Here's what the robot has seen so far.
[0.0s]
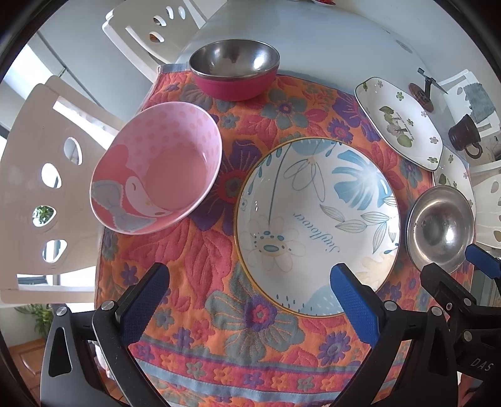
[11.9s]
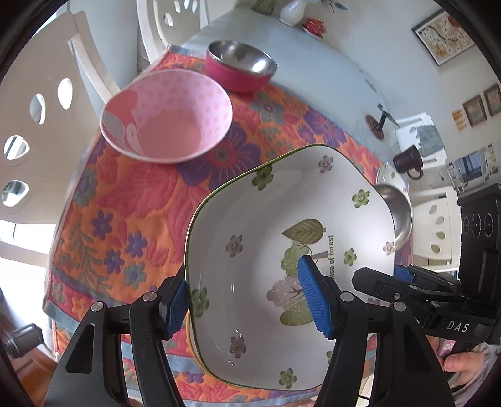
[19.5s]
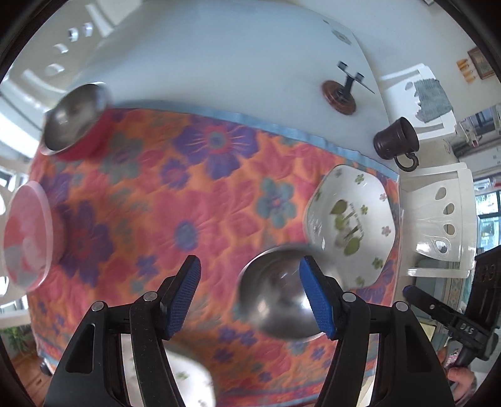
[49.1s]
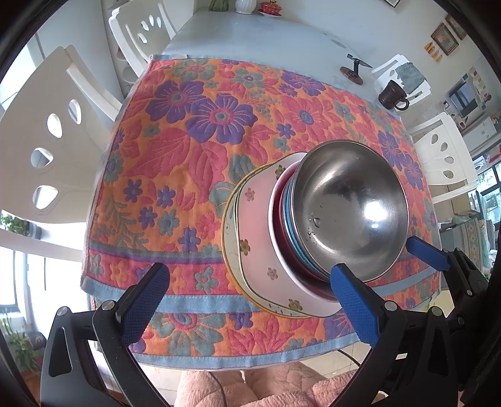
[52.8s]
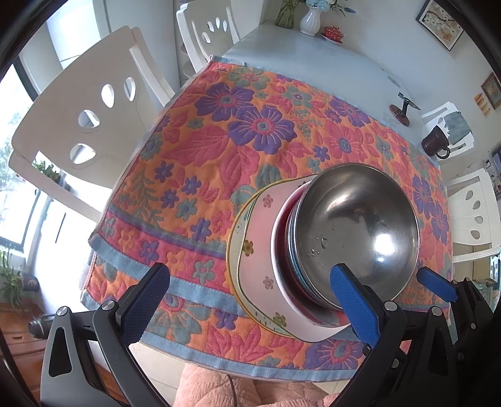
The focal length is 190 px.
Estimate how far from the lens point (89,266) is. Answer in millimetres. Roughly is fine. 191 mm.
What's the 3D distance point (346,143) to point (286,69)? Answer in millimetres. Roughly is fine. Estimated: 268 mm.
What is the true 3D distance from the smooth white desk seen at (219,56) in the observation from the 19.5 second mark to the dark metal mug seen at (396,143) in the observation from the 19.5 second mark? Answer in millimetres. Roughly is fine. Estimated: 380 mm.
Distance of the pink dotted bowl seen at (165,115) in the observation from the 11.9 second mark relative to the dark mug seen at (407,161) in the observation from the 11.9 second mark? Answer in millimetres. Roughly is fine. Around 633 mm.
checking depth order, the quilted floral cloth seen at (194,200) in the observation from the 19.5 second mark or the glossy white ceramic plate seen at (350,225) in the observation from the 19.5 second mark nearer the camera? The quilted floral cloth, I think.
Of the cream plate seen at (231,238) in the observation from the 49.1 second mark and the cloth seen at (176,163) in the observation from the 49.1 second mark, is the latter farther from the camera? Yes.
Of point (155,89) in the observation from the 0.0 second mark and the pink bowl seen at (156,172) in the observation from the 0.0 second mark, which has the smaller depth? The pink bowl seen at (156,172) in the observation from the 0.0 second mark is nearer.
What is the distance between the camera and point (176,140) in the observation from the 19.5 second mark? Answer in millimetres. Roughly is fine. Estimated at 236 mm.
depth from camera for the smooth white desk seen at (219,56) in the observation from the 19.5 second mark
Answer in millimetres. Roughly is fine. 279 mm, roughly.
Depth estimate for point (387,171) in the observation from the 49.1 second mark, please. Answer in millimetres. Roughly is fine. I'd say 143 mm.
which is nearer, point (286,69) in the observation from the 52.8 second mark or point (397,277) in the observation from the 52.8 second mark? Closer: point (397,277) in the observation from the 52.8 second mark
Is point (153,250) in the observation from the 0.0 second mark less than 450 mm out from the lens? Yes.
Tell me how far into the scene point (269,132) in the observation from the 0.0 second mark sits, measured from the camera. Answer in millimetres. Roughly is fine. Depth: 231 mm.
